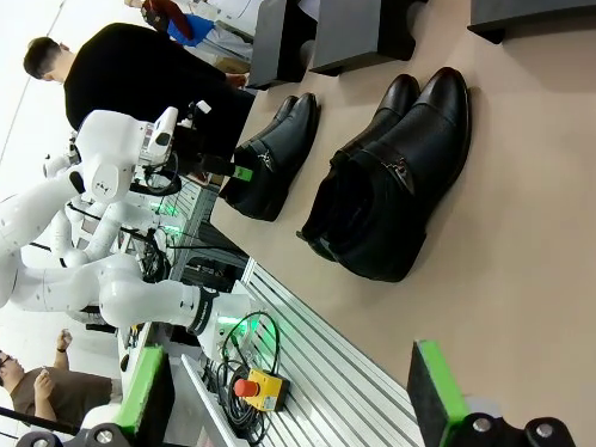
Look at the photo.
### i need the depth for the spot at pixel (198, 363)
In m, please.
approximately 1.30 metres

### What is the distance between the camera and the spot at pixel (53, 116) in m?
approximately 4.01 metres

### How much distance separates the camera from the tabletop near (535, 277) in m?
approximately 0.35 metres

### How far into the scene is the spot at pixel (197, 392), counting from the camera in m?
approximately 1.15 metres

